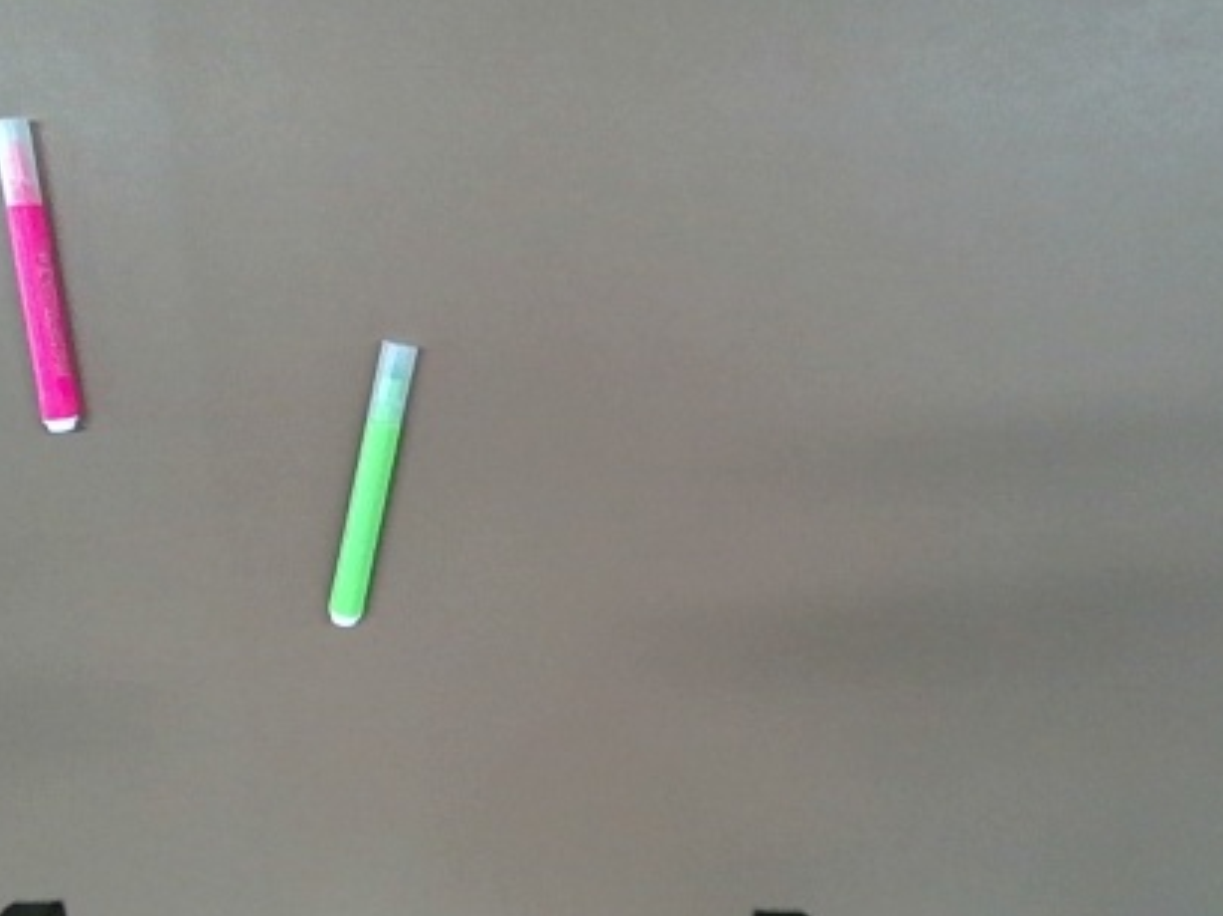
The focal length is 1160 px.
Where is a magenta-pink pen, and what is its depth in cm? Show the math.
Pixel: (58, 392)
Edges: (9, 117), (65, 431)
Apparent size = √((65 − 9)² + (431 − 117)²) = 319 px
True size ≈ 13.4 cm
Depth = focal length × true size / apparent size = 1160 × 13.4 / 319 = 48.7 cm
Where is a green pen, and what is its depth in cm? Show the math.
Pixel: (395, 356)
Edges: (342, 626), (399, 345)
Apparent size = √((399 − 342)² + (626 − 345)²) = 287 px
True size ≈ 13.2 cm
Depth = focal length × true size / apparent size = 1160 × 13.2 / 287 = 53.4 cm
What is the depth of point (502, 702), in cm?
55.6
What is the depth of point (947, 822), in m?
0.573
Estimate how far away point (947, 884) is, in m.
0.582
